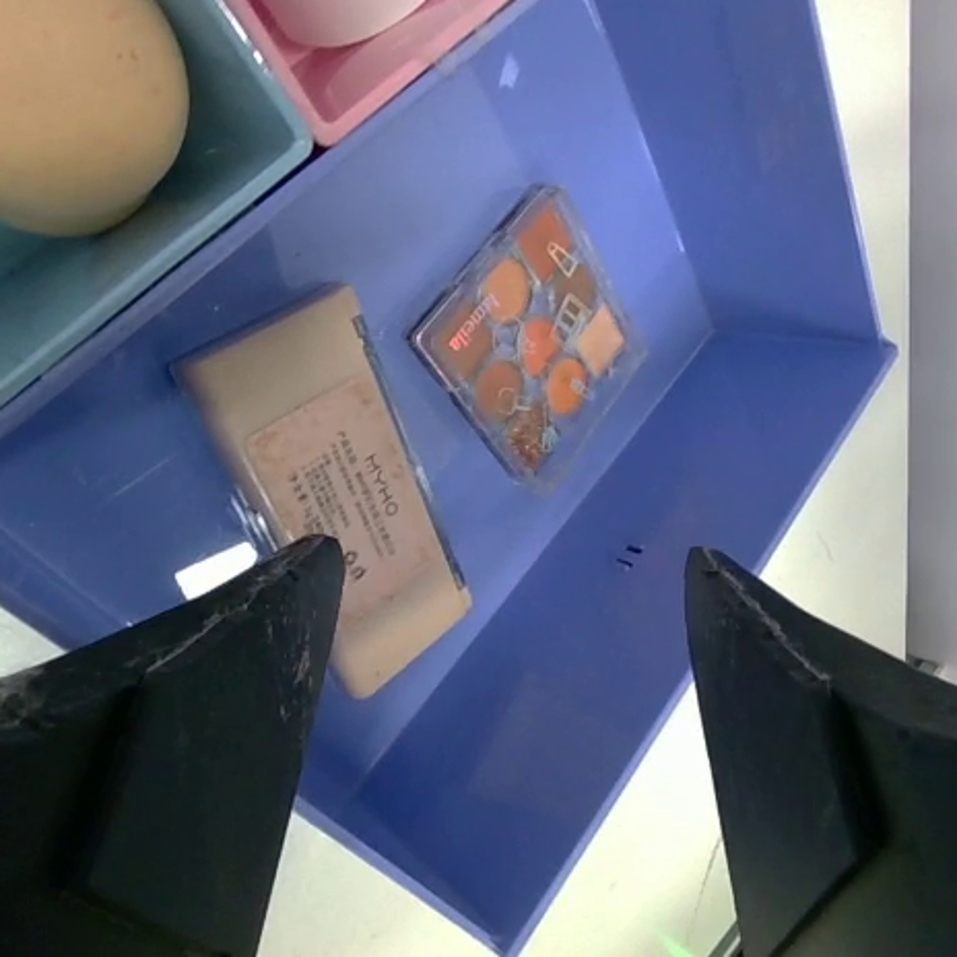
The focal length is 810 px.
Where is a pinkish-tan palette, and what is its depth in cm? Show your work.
Pixel: (326, 493)
Opposite edges: (271, 532), (411, 462)
Size in pixels = √((411 − 271)² + (532 − 462)²) = 157 px
Physical size ≈ 4.1 cm
Distance from the camera = focal length × physical size ÷ size in pixels = 810 × 4.1 ÷ 157 = 21.2 cm
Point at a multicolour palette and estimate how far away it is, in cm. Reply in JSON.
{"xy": [533, 337], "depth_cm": 24.7}
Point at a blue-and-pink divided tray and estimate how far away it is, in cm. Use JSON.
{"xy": [790, 215], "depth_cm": 26.1}
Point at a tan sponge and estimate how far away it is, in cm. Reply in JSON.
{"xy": [27, 81], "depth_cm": 10.0}
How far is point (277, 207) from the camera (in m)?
0.121
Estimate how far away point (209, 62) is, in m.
0.118
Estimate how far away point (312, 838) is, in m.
0.237
